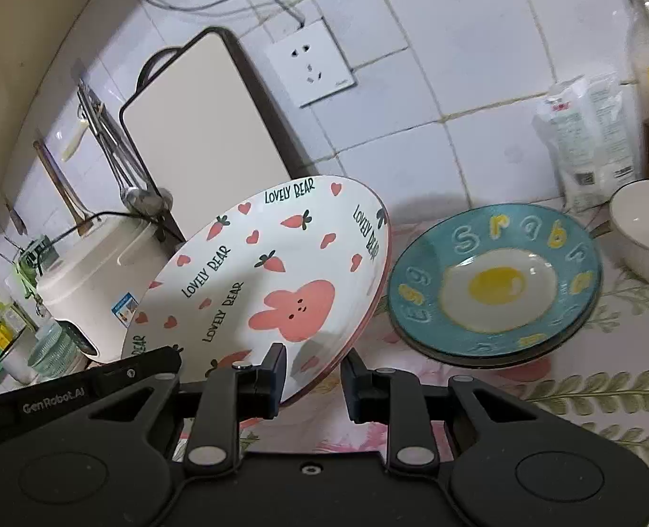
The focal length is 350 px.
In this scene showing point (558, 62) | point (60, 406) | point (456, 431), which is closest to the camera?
point (456, 431)

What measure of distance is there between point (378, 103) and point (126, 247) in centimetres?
46.0

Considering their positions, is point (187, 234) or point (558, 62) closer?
point (558, 62)

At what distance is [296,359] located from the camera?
0.527 ft

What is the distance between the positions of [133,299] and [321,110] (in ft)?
1.407

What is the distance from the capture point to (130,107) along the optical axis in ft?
1.603

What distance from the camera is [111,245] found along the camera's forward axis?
51.5 centimetres

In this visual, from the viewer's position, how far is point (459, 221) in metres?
0.368

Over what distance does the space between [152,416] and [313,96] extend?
42.3 cm

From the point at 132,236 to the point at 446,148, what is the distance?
0.519 meters

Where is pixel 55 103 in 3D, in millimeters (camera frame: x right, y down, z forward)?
(-586, -362, 548)

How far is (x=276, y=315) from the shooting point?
19.5 centimetres

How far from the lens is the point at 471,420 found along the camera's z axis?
2.65 inches

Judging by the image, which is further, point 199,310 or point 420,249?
point 420,249

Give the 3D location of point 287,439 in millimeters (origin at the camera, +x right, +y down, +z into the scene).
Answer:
(-32, 158, 287)

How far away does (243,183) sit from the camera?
0.490 m

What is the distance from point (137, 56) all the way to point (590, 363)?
27.02 inches

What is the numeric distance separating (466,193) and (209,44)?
0.393 meters

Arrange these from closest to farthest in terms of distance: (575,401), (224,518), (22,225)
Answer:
(224,518) < (575,401) < (22,225)

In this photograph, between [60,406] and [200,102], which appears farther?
[200,102]

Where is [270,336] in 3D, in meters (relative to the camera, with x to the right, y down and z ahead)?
(-0.029, 0.039, 0.184)

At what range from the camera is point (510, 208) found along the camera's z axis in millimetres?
340

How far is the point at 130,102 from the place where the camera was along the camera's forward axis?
48.3cm
